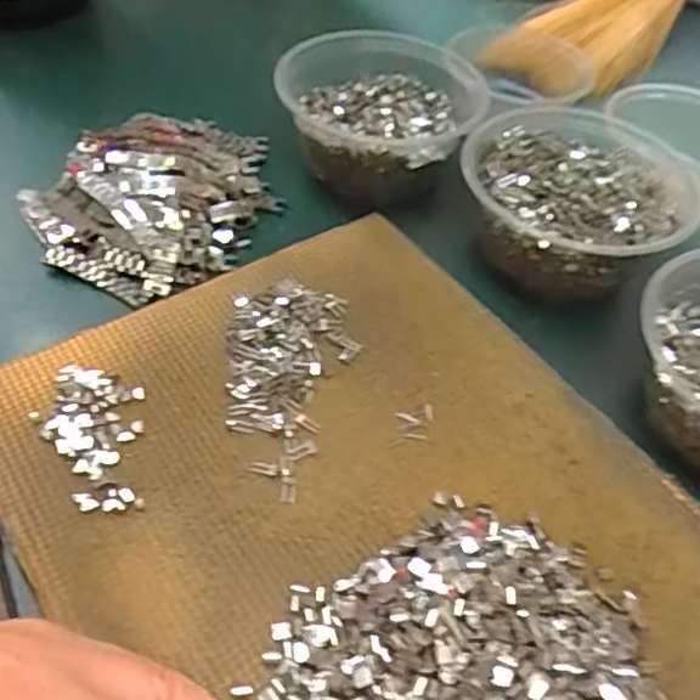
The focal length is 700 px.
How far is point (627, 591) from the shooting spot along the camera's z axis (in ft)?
0.99

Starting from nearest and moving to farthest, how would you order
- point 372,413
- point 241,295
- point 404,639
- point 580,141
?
point 404,639, point 372,413, point 241,295, point 580,141

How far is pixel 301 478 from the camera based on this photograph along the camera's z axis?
1.061ft

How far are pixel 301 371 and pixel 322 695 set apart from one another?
0.15m

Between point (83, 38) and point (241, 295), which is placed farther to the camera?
point (83, 38)

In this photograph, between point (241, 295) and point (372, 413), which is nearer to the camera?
point (372, 413)

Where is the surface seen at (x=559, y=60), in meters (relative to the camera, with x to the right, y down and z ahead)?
(0.165, -0.228, 0.554)

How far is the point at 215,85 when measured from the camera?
865 mm

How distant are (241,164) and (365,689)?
333mm

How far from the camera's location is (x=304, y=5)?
79.3 cm

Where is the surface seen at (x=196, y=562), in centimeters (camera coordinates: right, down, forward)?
(-6.4, 8.8, 29.4)

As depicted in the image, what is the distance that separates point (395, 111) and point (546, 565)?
1.048 feet

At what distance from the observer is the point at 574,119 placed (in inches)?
17.96

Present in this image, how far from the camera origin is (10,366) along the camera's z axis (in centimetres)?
35.1

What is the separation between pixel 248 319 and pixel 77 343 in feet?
0.29

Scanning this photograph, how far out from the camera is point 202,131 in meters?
0.46

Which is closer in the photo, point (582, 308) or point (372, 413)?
point (372, 413)

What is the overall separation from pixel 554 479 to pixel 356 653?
128 mm

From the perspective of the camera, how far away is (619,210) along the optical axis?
1.259 feet

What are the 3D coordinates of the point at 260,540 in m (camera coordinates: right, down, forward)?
(-0.038, 0.082, 0.303)

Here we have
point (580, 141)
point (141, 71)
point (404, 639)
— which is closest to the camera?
point (404, 639)

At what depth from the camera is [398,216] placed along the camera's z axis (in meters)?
0.47

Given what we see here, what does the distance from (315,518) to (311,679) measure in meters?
0.07
